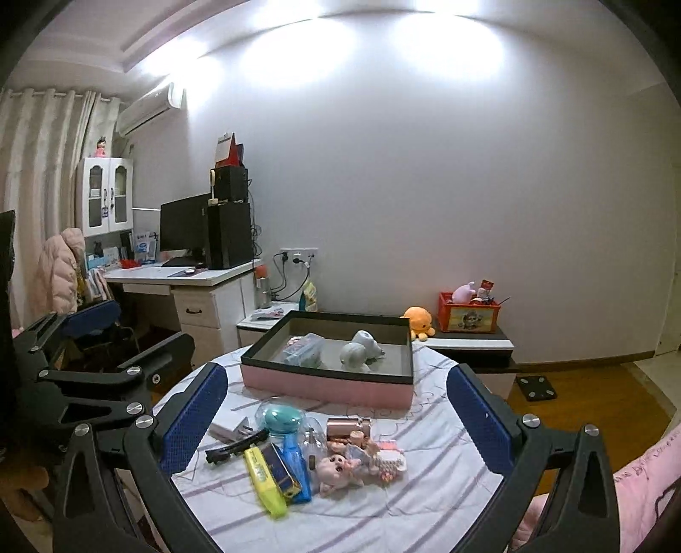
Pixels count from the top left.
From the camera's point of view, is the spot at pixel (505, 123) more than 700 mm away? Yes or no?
Yes
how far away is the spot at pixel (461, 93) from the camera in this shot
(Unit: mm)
From where the picture was taken, the spot at pixel (461, 93) is about 1070 mm away.
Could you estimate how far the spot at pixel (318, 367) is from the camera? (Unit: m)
The distance between the lens and the spot at pixel (318, 367) is 0.467 m.
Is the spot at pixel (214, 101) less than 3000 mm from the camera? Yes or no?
Yes
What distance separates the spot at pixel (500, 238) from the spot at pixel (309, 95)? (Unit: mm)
The distance of the spot at pixel (500, 238) from the spot at pixel (309, 95) is about 1412 mm.
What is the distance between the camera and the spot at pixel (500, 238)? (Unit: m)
Seen from the camera, the spot at pixel (500, 238) lies at a depth of 1.267 m.
